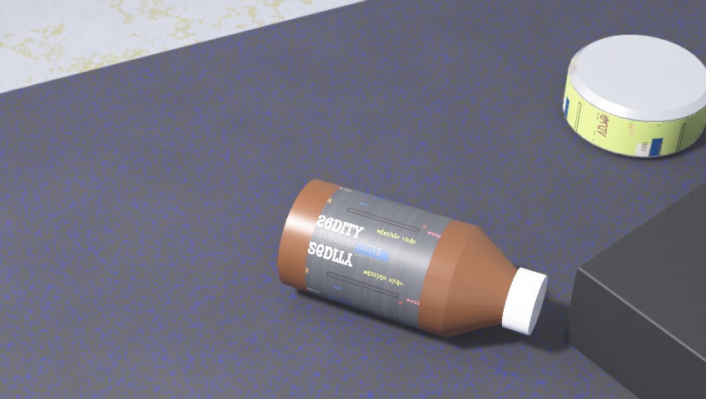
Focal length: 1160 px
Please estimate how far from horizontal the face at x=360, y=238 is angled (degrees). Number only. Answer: 31
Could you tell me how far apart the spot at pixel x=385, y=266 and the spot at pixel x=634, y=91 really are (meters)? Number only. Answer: 0.214
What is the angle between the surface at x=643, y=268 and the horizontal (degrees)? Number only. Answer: 0
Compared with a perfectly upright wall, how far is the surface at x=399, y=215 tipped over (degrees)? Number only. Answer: 83
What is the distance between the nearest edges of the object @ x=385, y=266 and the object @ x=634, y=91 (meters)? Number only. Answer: 0.134
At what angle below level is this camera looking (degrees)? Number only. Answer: 42
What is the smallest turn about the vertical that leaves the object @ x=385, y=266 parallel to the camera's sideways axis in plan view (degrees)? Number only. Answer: 24
